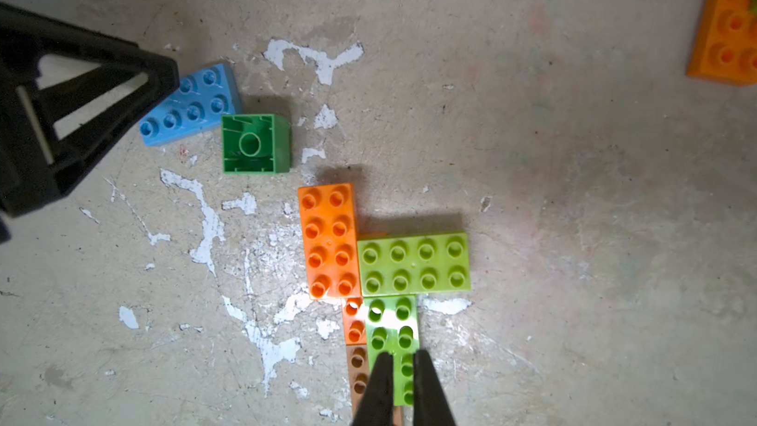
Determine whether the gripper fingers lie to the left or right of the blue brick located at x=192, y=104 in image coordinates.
right
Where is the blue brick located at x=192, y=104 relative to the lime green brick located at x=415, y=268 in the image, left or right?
left
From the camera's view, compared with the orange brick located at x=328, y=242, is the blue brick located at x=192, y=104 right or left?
left
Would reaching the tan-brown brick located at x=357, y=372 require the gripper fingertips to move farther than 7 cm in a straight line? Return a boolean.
true
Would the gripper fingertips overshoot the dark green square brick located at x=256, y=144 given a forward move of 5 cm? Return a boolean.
false
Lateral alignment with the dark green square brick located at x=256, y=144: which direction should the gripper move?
left
